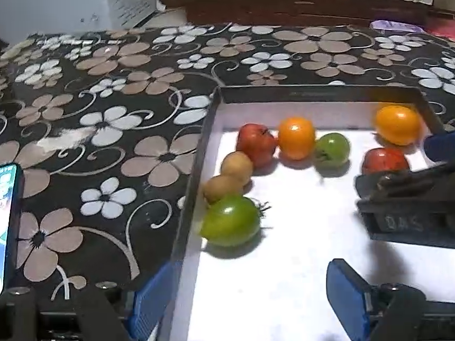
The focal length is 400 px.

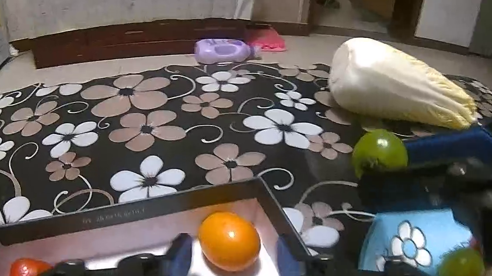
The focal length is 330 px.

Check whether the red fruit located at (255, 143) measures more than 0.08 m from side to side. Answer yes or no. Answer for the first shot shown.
no

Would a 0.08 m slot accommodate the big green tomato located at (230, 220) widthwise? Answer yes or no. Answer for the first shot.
yes

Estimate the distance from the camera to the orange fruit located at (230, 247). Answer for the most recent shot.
It's about 0.168 m away.

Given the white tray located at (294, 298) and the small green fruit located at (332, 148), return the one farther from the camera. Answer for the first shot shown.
The more distant is the small green fruit.

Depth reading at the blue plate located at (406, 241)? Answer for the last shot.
It's 0.202 m away.

